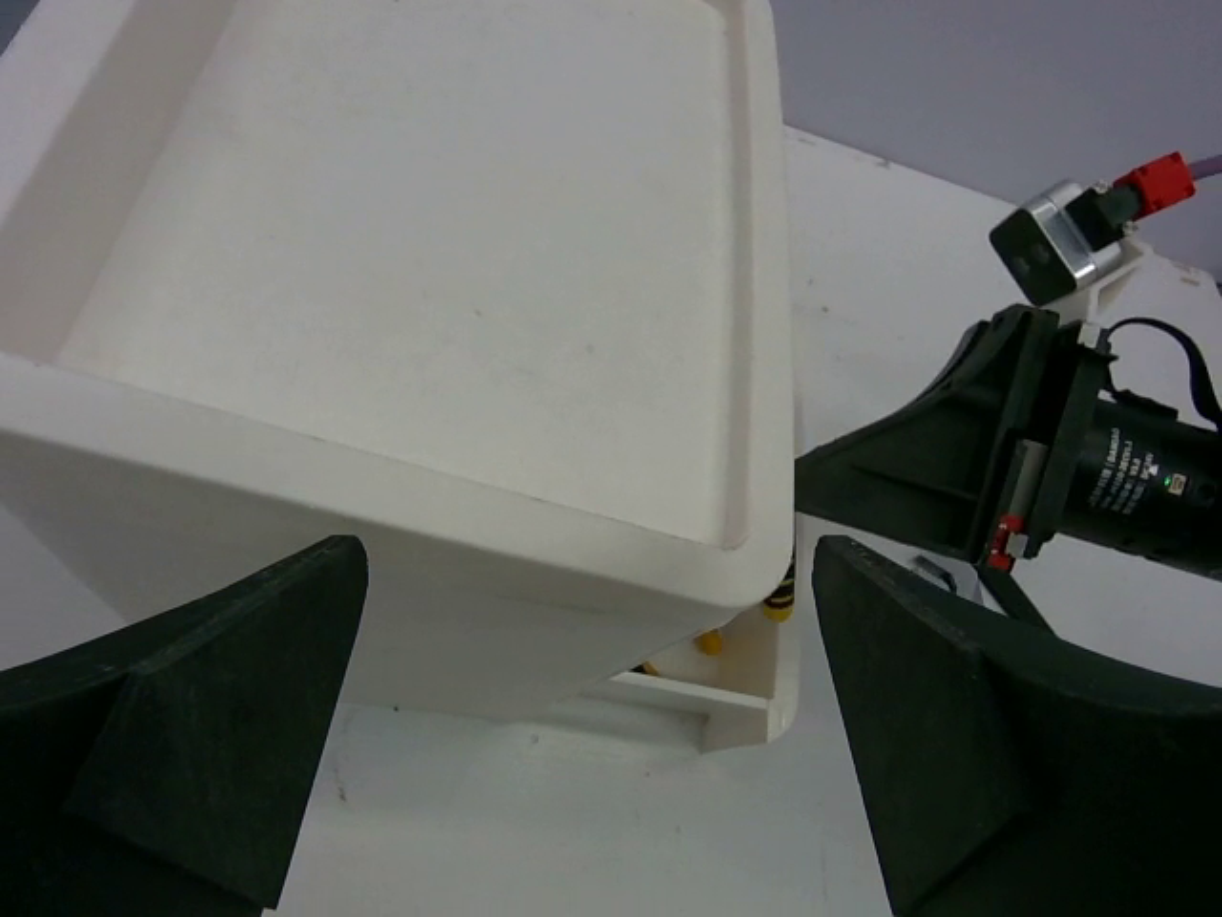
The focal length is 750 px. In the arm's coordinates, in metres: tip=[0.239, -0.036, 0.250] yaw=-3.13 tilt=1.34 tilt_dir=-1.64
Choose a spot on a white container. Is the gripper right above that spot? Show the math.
White container: at (413, 276)
Going straight down, the gripper lands at: (548, 593)
Gap right in the picture ≈ -0.040 m
Gap up in the picture ≈ 0.084 m
Picture right, in the arm's axes = (cos(yaw), sin(yaw)) = (cos(-3.13), sin(-3.13)) = (-1.000, -0.012)
Picture up, in the arm's axes = (-sin(yaw), cos(yaw)) = (0.012, -1.000)
Move = gap right * picture right + gap up * picture up = -0.040 * (-1.000, -0.012) + 0.084 * (0.012, -1.000) = (0.041, -0.084) m
Goal = tip + move = (0.239, -0.036) + (0.041, -0.084) = (0.280, -0.120) m
Length of the move = sqrt(0.041^2 + (-0.084)^2) = 0.093 m
Lined up (within 0.02 m)? 0.093 >= 0.02, so no
